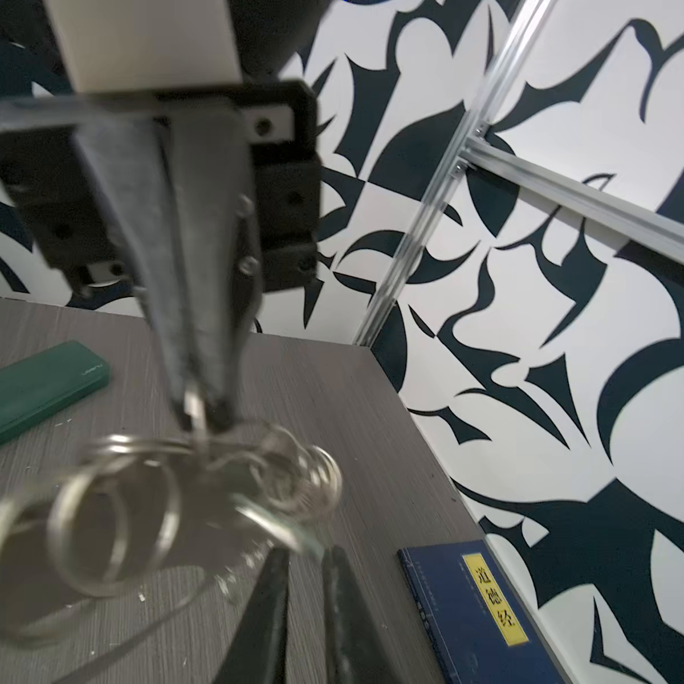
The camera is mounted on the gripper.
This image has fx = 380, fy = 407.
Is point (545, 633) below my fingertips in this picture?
Yes.
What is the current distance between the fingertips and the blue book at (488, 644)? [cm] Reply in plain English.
approx 44.1 cm
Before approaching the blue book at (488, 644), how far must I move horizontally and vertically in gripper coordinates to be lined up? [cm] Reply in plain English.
You'd move 19.3 cm right and 36.0 cm down.
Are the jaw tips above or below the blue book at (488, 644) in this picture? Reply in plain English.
In the picture, the jaw tips are above the blue book at (488, 644).
